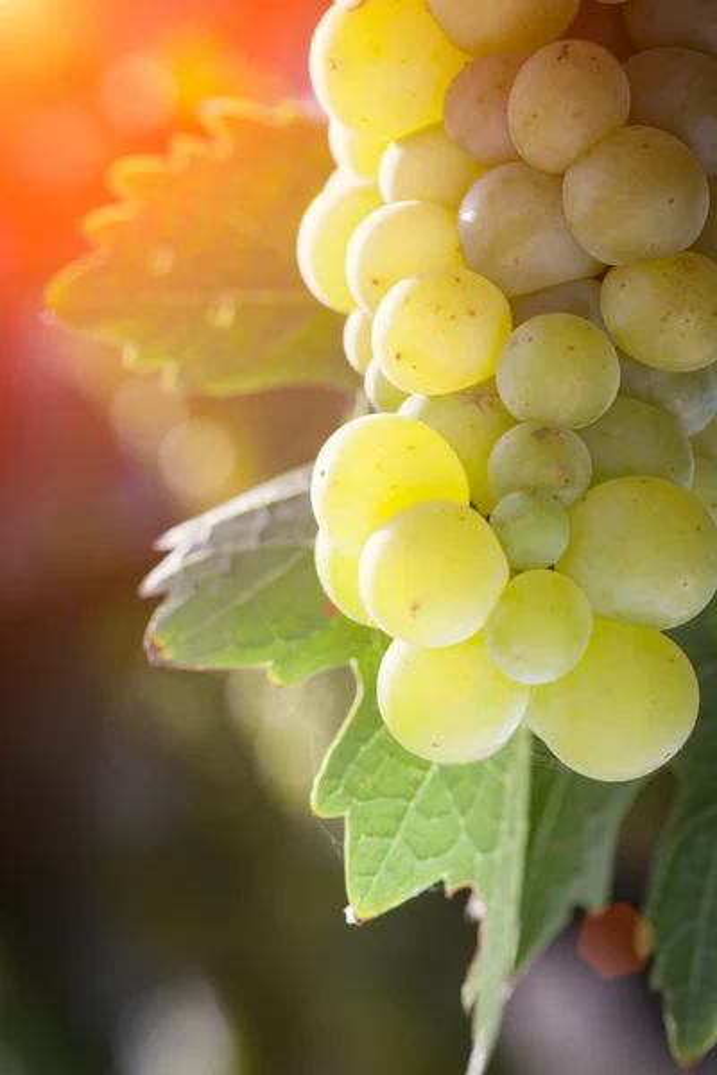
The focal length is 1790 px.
[request] Find the distance between the green leaf seen at column 432, row 834 and the camera.
[reply] The green leaf seen at column 432, row 834 sits about 225 millimeters away.
[request] What is the distance between the camera and the translucent grape seen at column 619, row 705?
[reply] Somewhere near 172 millimeters.
[request] Measure the point at column 662, row 237 to the green leaf seen at column 432, row 834, straight line.
[reply] About 85 millimeters.
[request] Estimate, in the real 3D scene, the distance from the point at column 477, row 783 to the translucent grape seen at column 619, row 705.
[reply] About 62 millimeters apart.
[request] Which is closer to where the photo was taken from, the point at column 477, row 783 or the point at column 662, row 237?
[reply] The nearer one is the point at column 662, row 237.
[request] How far does the camera sit from the point at column 495, row 405?
[reply] Roughly 185 millimeters from the viewpoint.
